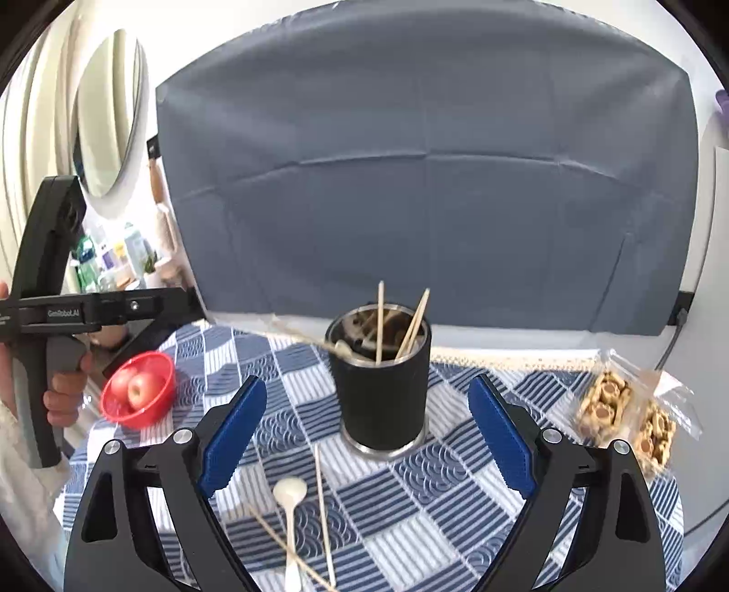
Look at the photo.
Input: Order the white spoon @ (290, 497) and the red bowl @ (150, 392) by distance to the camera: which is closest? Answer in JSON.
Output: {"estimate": "white spoon"}
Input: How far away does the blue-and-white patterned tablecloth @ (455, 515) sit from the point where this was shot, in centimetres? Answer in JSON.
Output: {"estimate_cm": 23.1}
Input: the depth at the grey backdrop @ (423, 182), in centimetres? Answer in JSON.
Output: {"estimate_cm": 38.9}
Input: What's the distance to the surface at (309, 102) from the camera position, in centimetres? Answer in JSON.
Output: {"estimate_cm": 36.0}
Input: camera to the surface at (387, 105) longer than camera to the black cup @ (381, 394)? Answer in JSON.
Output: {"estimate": true}
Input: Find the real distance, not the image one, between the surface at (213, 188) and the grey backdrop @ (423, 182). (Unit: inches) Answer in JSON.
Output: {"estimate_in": 16.3}
